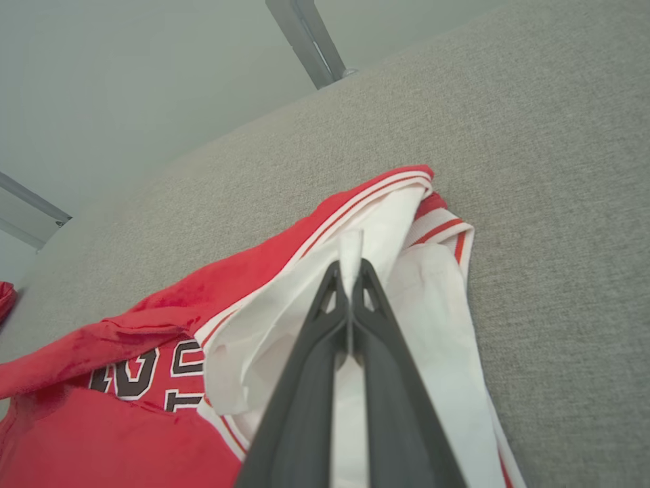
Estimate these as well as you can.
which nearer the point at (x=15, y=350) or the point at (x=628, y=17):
the point at (x=628, y=17)
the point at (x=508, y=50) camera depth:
24 centimetres
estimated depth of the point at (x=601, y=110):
17 centimetres
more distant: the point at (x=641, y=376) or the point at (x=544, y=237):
the point at (x=544, y=237)
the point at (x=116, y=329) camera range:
24 centimetres
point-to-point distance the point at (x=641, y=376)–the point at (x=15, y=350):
54 centimetres
